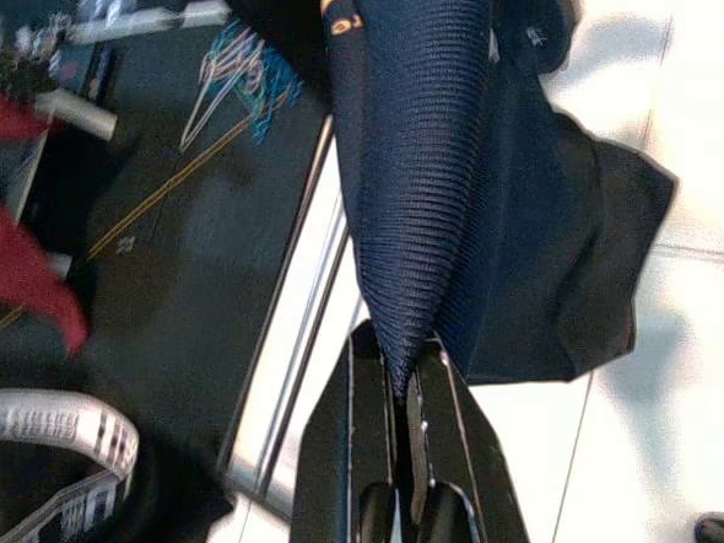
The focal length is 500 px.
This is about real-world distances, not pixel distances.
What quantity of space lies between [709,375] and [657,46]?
536 millimetres

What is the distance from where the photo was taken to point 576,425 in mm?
763

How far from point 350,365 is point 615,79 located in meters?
0.94

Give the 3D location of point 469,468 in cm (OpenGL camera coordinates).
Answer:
(1.5, -2.7, -6.9)

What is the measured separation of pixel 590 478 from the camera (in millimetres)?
741

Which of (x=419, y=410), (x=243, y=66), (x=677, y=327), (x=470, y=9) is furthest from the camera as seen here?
(x=243, y=66)

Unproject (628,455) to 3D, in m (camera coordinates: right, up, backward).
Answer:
(0.386, -0.265, -0.724)

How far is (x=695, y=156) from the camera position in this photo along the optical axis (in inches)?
30.20

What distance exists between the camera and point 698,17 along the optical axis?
2.641 feet

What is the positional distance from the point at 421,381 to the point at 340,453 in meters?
0.02

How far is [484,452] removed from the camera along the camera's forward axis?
0.07 meters

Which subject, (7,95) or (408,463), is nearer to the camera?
(408,463)

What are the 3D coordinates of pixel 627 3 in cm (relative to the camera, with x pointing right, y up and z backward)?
(46.3, 46.8, -86.5)

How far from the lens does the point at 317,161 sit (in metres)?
1.10

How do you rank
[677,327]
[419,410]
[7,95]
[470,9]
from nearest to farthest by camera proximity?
[419,410], [470,9], [677,327], [7,95]

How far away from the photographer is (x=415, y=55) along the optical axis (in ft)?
0.34

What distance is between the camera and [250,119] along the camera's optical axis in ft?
4.05

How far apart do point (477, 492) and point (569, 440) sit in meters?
0.79

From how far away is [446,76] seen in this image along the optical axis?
0.10 metres

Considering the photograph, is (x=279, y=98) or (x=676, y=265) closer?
(x=676, y=265)

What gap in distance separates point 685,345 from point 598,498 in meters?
0.25

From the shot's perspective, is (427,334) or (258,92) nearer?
(427,334)
